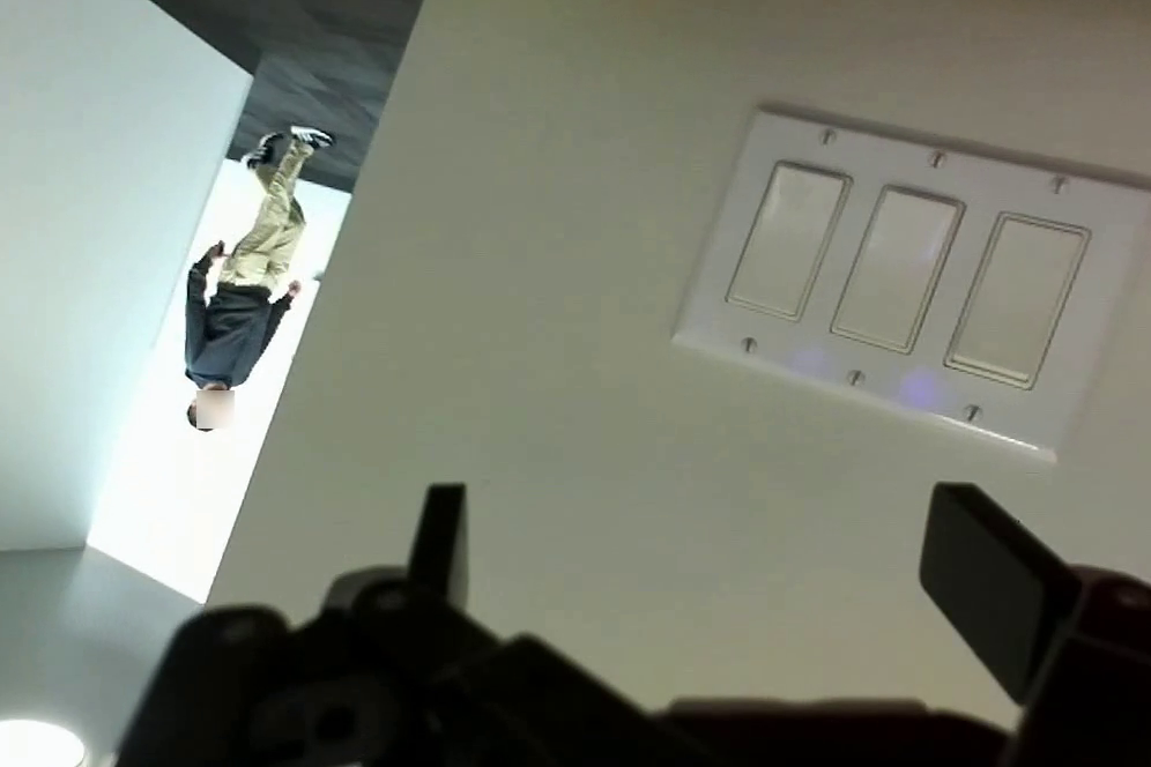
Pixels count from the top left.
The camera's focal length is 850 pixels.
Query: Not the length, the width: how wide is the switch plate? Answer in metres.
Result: 0.164
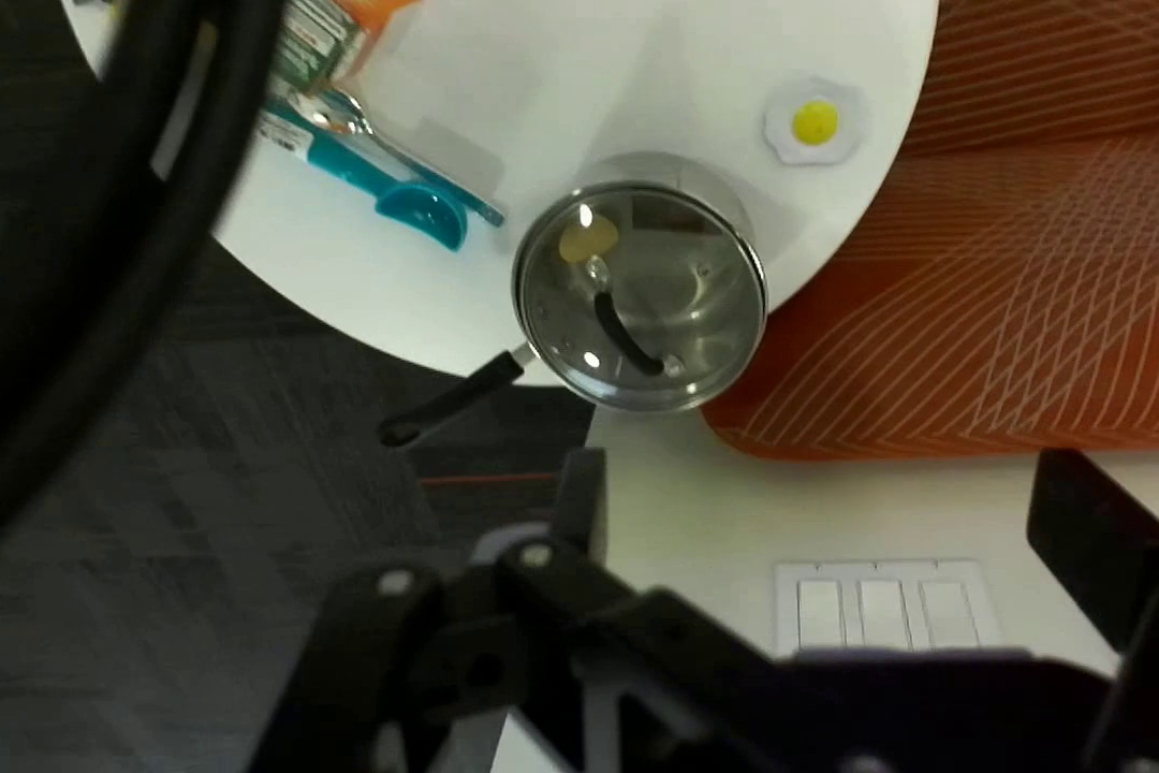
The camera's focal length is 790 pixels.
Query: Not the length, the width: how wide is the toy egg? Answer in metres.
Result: 0.061
